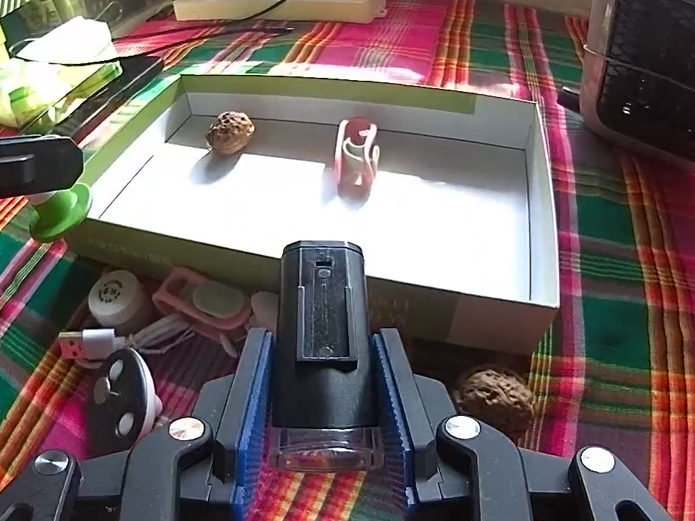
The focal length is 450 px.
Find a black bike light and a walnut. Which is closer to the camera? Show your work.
Black bike light: at (322, 373), depth ≈ 10.2 cm
Walnut: at (233, 128), depth ≈ 26.3 cm
Comparison: 10.2 < 26.3
Closer: black bike light
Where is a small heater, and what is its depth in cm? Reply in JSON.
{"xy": [670, 59], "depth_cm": 19.3}
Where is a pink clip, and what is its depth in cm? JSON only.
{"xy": [355, 158], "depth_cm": 24.3}
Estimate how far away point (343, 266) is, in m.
0.121
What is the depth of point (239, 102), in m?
0.302
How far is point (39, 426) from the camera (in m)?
0.160
